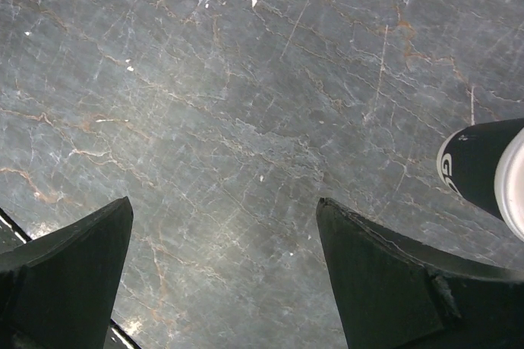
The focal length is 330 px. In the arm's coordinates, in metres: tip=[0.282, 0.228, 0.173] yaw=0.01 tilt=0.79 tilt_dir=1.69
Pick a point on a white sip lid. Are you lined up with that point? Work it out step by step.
White sip lid: pixel (522, 176)
Where the gripper would land if lowered vertically: (244, 166)
Offset right in the picture ≈ 0.161 m
Offset up in the picture ≈ 0.007 m (measured parallel to the ground, though from here the point appears below the landing spot)
Picture right, in the arm's axes = (cos(yaw), sin(yaw)) = (cos(0.01), sin(0.01)) = (1.000, 0.010)
Picture up, in the arm's axes = (-sin(yaw), cos(yaw)) = (-0.010, 1.000)
Move = offset right × picture right + offset up × picture up = 0.161 × (1.000, 0.010) + 0.007 × (-0.010, 1.000) = (0.161, 0.009) m
Goal = tip + move = (0.282, 0.228) + (0.161, 0.009) = (0.443, 0.237) m
Length of the move = √(0.161² + 0.009²) = 0.161 m
Lined up (within 0.02 m)? 0.161 ≥ 0.02, so no
